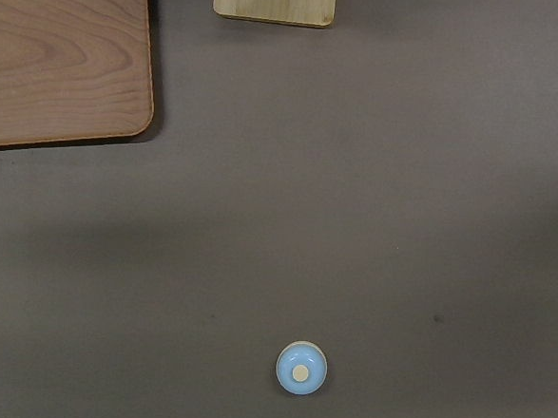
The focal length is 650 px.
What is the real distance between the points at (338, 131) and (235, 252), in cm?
20.8
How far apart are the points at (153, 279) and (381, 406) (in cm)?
33.5
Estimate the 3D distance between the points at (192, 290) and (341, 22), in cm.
40.7
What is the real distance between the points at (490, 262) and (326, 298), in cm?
21.8
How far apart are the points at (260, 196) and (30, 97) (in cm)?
32.9
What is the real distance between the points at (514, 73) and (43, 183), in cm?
64.1
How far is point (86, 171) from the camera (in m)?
0.85
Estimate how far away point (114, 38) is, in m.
0.86
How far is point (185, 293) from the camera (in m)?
0.84
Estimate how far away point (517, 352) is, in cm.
83.8
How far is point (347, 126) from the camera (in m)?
0.86
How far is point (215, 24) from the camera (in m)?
0.87
